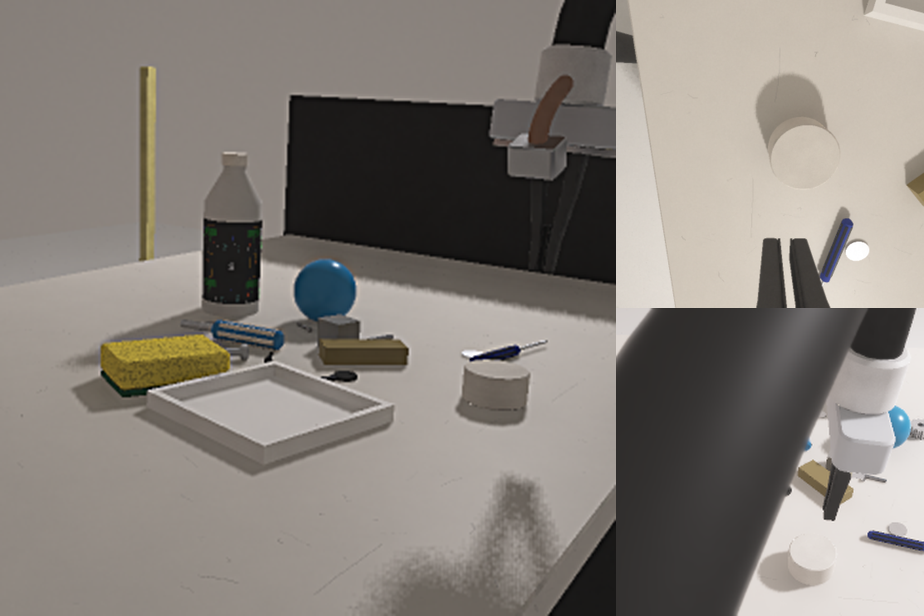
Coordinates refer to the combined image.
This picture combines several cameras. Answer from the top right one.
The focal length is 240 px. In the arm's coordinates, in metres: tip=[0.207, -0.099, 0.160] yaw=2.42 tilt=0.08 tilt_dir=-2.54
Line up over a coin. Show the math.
Coin: at (857, 250)
Going straight down, the gripper lands at: (771, 167)
Error right in the picture ≈ 0.092 m
Error up in the picture ≈ -0.105 m
Picture right, in the arm's axes = (cos(yaw), sin(yaw)) = (cos(2.42), sin(2.42)) = (-0.751, 0.661)
Picture up, in the arm's axes = (-sin(yaw), cos(yaw)) = (-0.661, -0.751)
Move = error right × picture right + error up × picture up = 0.092 × (-0.751, 0.661) + (-0.105) × (-0.661, -0.751) = (0.000, 0.140) m
Target = tip + move = (0.207, -0.099) + (0.000, 0.140) = (0.207, 0.041) m
Length of the move = √(0.000² + 0.140²) = 0.140 m
Lined up already (within 0.02 m)? 0.140 ≥ 0.02, so no
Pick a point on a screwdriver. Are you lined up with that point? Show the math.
Screwdriver: at (836, 250)
Going straight down, the gripper lands at: (771, 167)
Error right in the picture ≈ 0.067 m
Error up in the picture ≈ -0.097 m
Picture right, in the arm's axes = (cos(yaw), sin(yaw)) = (cos(2.42), sin(2.42)) = (-0.751, 0.661)
Picture up, in the arm's axes = (-sin(yaw), cos(yaw)) = (-0.661, -0.751)
Move = error right × picture right + error up × picture up = 0.067 × (-0.751, 0.661) + (-0.097) × (-0.661, -0.751) = (0.014, 0.117) m
Target = tip + move = (0.207, -0.099) + (0.014, 0.117) = (0.221, 0.018) m
Length of the move = √(0.014² + 0.117²) = 0.118 m
Lined up (within 0.02 m)? 0.118 ≥ 0.02, so no
